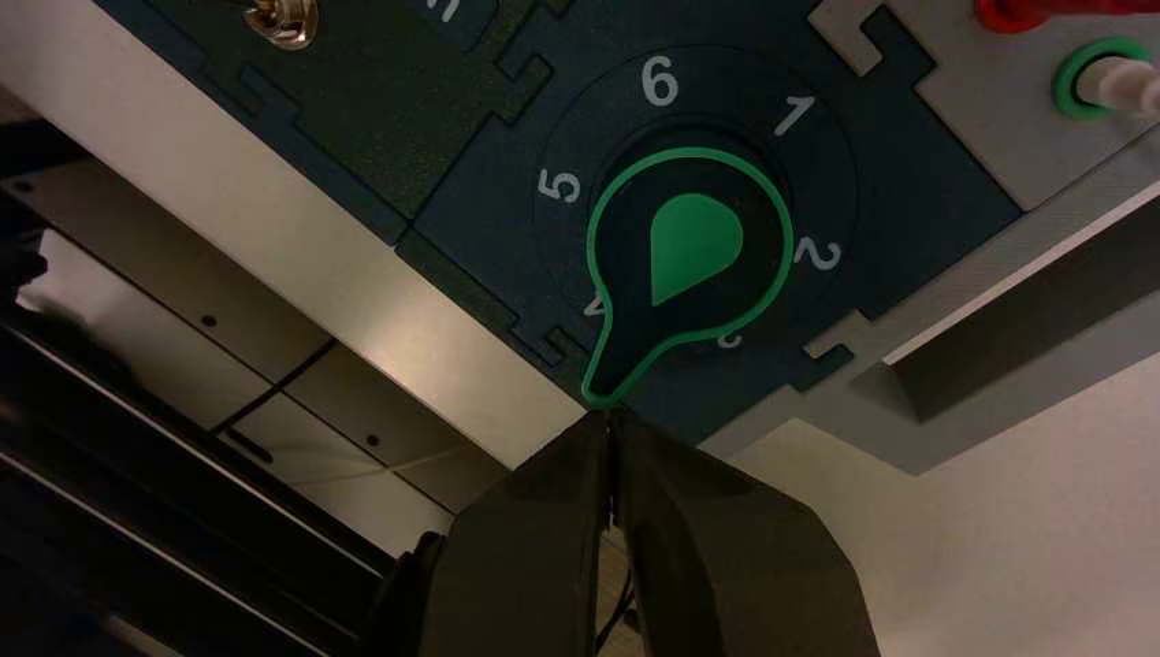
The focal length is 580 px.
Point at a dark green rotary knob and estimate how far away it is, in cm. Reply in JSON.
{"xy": [695, 245], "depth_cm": 11.7}
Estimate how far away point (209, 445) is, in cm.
33.2
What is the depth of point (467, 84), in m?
0.131
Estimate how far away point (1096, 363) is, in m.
0.132
